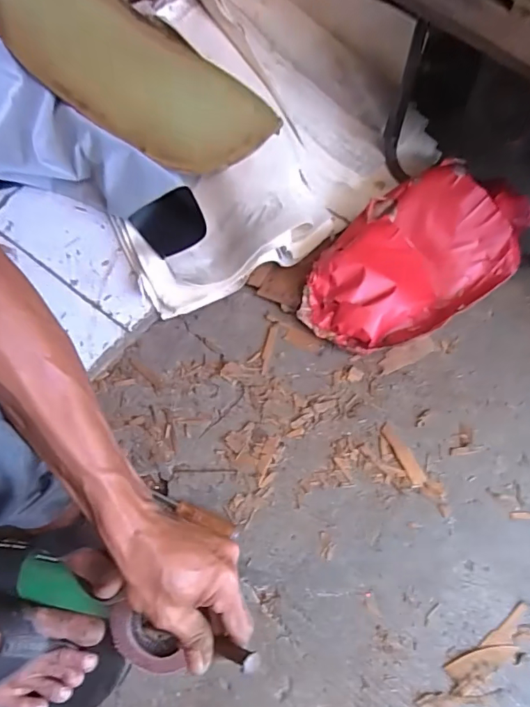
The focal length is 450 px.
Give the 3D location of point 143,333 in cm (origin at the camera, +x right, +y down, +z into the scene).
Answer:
(-16.2, -1.8, 64.9)

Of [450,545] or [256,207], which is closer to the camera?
[450,545]

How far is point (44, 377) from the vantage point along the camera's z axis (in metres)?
0.31

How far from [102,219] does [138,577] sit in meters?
0.54

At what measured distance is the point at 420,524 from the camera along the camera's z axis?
0.50m

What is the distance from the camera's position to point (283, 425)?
571mm

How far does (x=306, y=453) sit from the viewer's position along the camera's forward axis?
55.1cm

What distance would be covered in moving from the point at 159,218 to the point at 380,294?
333 millimetres

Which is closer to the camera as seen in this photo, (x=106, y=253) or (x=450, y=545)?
(x=450, y=545)

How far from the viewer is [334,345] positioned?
0.62m

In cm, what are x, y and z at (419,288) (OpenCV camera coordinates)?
(22.1, -8.4, 64.2)

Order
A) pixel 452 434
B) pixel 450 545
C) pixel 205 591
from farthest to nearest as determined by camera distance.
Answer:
pixel 452 434
pixel 450 545
pixel 205 591

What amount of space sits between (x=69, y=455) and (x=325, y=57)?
29.02 inches

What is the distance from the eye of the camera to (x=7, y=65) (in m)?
0.68

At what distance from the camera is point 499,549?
48.0 centimetres

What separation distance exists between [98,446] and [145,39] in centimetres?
56.9

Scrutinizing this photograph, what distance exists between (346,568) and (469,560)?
14.6 centimetres

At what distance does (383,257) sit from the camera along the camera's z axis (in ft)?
2.15

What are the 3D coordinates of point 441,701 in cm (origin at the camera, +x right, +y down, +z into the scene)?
(18.8, 37.3, 41.0)

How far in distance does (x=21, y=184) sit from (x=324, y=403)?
535mm

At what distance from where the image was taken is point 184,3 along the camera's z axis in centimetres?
75.3

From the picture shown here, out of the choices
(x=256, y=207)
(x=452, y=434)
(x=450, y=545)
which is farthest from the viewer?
(x=256, y=207)
